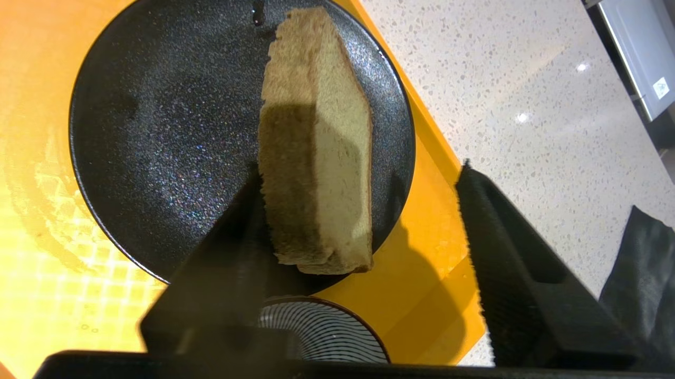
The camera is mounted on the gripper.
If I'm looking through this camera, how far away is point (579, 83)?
31.2cm

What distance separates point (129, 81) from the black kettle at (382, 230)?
no black kettle in this image

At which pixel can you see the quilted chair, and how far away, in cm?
no quilted chair visible

